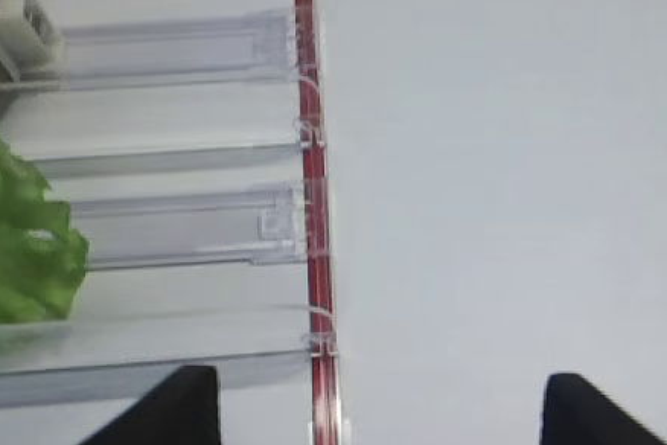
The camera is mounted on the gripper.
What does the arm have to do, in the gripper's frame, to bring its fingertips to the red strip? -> Roughly 2.4 cm to the left, 10.5 cm down and 15.5 cm forward.
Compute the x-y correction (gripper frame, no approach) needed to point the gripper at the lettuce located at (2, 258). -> The alignment correction needed for the lettuce located at (2, 258) in gripper coordinates is 14.4 cm to the left and 3.6 cm down.
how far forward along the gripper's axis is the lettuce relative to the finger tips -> Around 15.6 cm to go.
